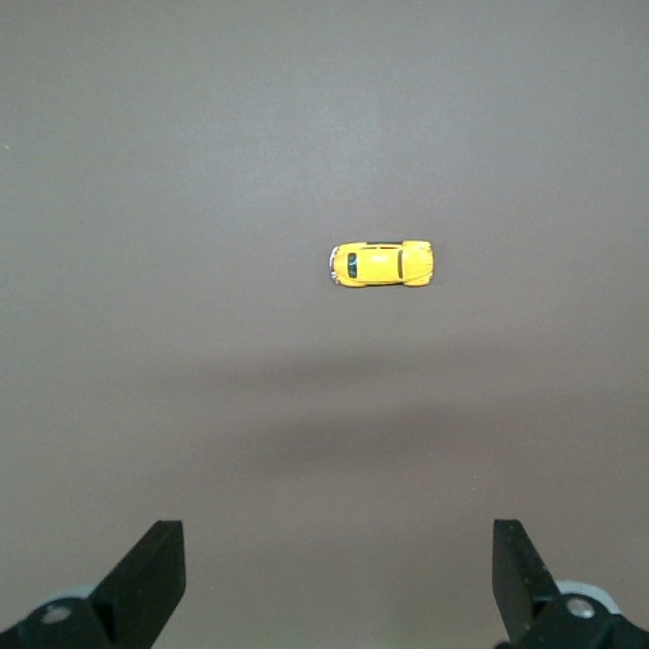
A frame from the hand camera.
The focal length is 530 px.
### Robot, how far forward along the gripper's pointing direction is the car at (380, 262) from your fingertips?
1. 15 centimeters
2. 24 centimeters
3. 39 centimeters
3.

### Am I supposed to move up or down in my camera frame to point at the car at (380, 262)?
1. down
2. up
2.

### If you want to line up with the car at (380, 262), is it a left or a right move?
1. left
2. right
2.

